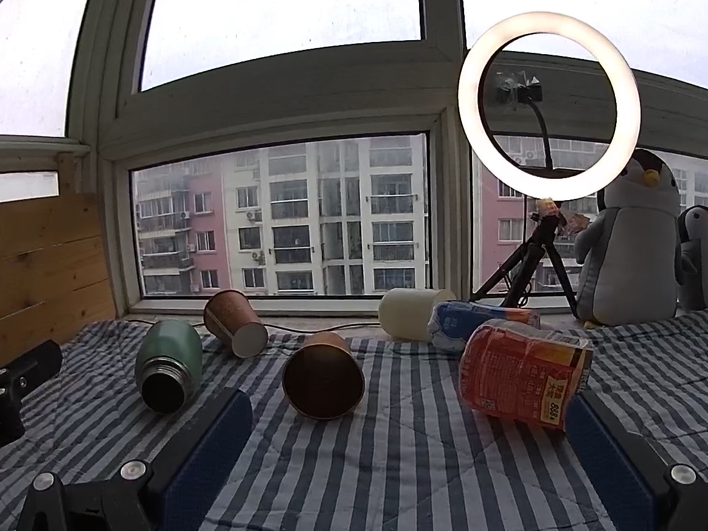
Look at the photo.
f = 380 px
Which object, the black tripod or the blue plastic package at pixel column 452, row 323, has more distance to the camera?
The black tripod
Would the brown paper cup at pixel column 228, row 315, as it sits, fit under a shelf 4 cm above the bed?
No
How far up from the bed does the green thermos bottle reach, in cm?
6.6 cm
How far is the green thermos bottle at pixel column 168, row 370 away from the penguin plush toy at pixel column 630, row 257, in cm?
62.1 cm
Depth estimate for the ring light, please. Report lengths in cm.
37.6 cm
